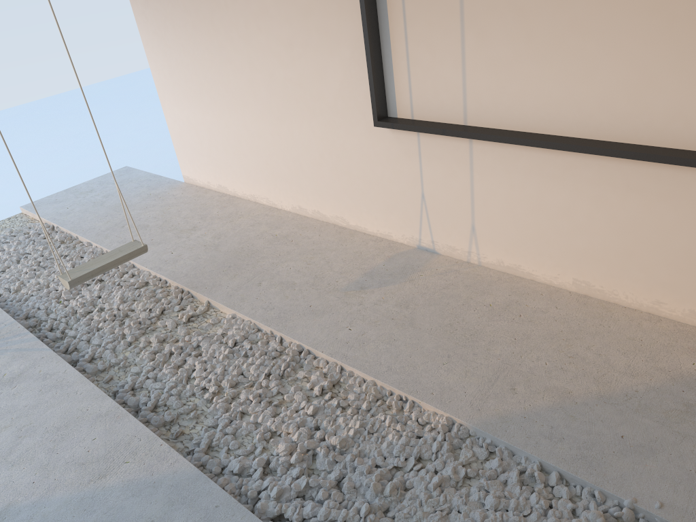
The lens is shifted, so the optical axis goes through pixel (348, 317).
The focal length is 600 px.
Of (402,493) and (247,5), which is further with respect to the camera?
(247,5)

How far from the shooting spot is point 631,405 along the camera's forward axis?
2318 millimetres

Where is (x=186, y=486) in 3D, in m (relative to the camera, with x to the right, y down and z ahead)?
(-0.59, 0.62, 2.21)

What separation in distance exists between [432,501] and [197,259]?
2480 mm

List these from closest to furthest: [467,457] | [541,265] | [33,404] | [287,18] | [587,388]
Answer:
[467,457], [587,388], [33,404], [541,265], [287,18]

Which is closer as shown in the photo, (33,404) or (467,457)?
(467,457)

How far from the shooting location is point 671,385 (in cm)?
238

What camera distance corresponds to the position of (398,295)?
322 centimetres

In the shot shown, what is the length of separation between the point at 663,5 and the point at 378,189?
1.80 m

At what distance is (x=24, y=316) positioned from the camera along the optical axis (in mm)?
3678

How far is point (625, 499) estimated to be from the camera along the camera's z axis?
77.6 inches

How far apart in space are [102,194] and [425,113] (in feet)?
11.2

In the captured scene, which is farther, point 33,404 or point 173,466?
point 33,404

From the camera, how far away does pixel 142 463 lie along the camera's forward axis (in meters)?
2.34

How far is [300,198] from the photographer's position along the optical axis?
4220 mm

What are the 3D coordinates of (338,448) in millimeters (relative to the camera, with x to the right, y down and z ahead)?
(-36, 518, 2370)

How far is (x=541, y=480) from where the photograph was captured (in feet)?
6.90

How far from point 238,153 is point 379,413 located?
2.73 metres

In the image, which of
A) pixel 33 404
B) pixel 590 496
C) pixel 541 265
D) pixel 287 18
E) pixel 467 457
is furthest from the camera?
pixel 287 18

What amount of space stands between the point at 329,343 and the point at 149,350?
39.7 inches

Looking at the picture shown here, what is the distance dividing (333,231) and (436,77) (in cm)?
133

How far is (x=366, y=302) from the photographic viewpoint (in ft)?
10.5

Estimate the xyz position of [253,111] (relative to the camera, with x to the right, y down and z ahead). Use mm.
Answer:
(-645, -1415, 4111)
